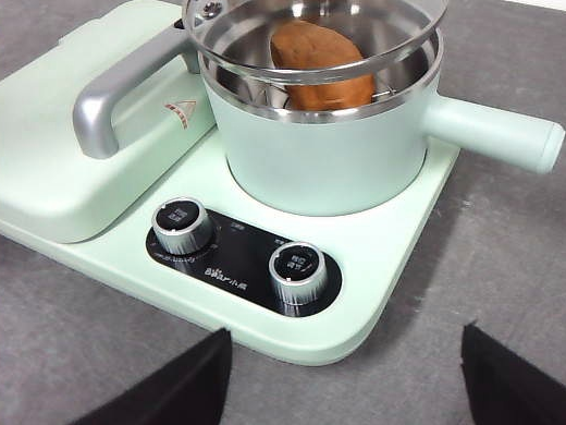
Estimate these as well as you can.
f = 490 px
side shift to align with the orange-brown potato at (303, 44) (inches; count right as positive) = -1
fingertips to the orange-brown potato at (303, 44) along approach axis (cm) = 24
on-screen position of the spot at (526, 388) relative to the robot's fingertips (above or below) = below
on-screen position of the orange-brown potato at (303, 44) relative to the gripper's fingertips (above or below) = above
